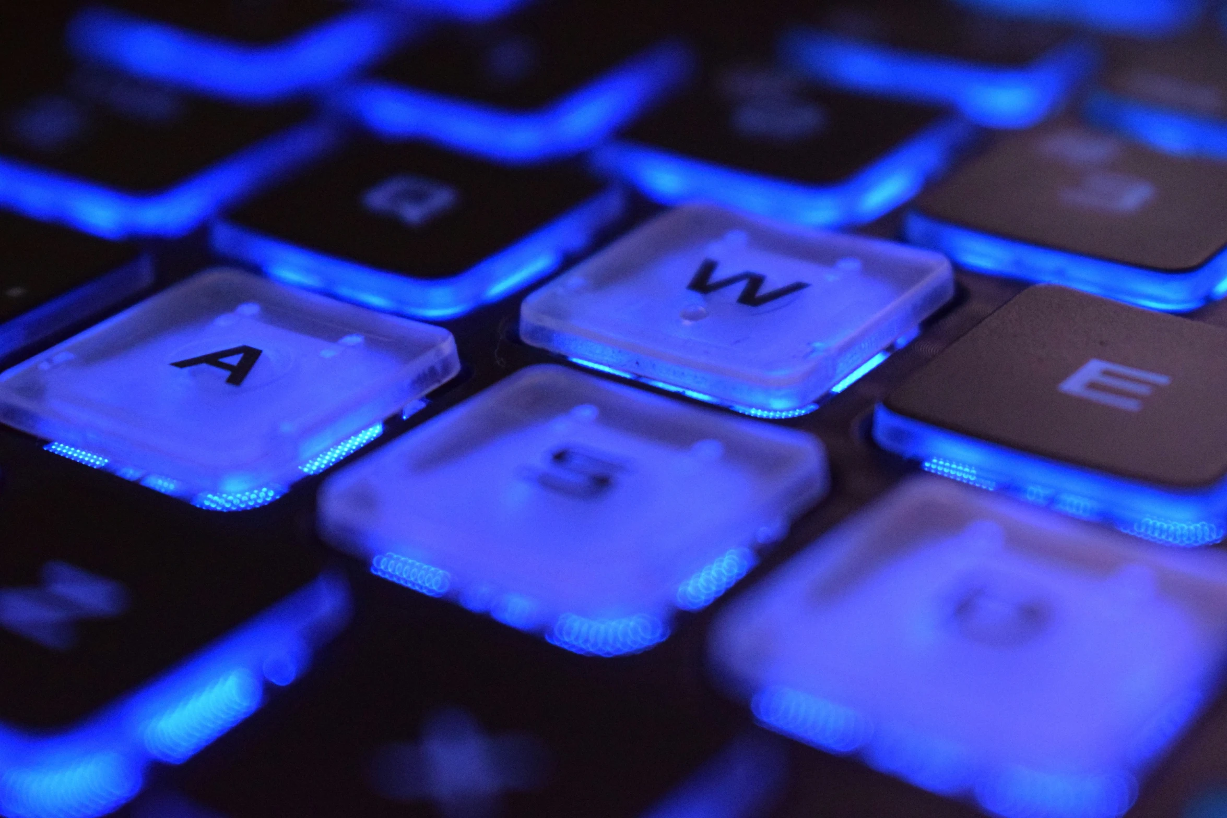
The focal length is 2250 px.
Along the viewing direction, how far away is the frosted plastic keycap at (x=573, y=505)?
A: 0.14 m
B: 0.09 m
B: 0.09 m

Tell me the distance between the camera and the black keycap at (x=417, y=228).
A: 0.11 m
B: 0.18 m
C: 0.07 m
A: 0.11 m

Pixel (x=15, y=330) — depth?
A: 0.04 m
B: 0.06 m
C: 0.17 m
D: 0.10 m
D: 0.10 m

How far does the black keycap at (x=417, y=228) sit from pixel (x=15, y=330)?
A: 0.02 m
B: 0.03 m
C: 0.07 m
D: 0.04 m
A: 0.02 m

